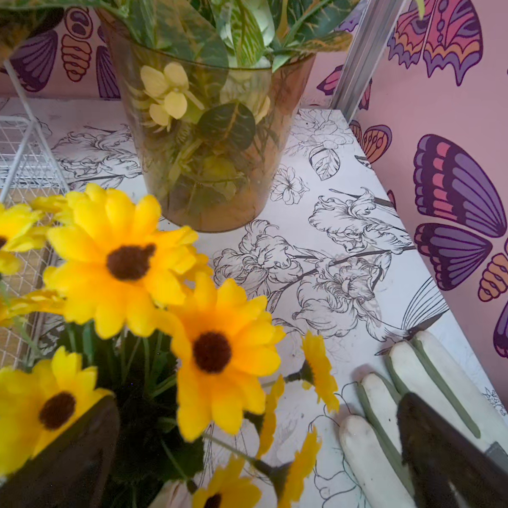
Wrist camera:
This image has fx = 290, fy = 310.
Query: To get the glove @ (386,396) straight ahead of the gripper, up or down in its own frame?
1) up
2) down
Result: 2
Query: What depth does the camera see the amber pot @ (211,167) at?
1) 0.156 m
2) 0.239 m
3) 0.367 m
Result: 2
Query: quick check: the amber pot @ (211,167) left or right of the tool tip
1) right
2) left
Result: 2
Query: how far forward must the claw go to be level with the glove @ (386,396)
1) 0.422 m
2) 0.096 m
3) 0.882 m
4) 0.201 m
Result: 2
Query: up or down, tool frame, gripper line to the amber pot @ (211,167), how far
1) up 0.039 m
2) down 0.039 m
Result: 1
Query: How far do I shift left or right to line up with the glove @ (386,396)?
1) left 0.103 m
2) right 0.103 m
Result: 2
